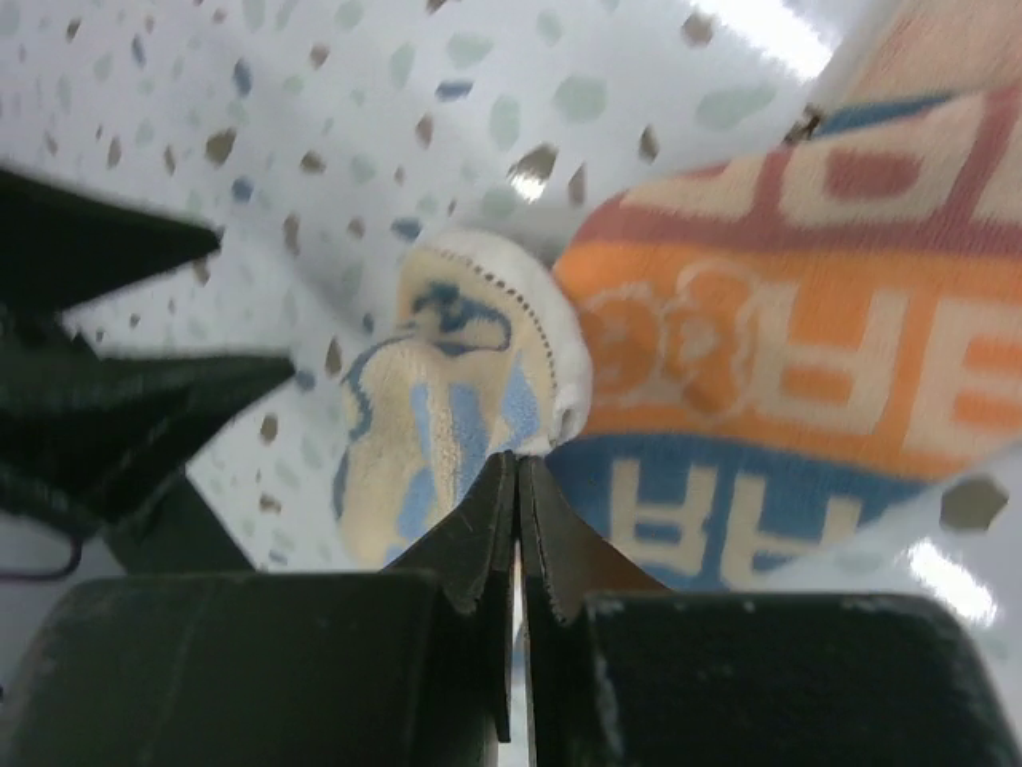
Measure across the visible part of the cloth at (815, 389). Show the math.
True span ≈ 11.0 cm
Opposite edges: (752, 156), (854, 531)
Apparent span = √((854 − 752)² + (531 − 156)²) = 389 px
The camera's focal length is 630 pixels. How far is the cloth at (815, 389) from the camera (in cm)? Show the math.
Distance from the camera = focal length × true span / apparent span = 630 × 11.0 / 389 = 17.8 cm
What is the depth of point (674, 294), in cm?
17.7
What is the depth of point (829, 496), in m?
0.182
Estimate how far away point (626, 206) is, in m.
0.174
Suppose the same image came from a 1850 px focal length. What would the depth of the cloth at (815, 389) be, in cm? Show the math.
Distance from the camera = focal length × true span / apparent span = 1850 × 11.0 / 389 = 52.3 cm
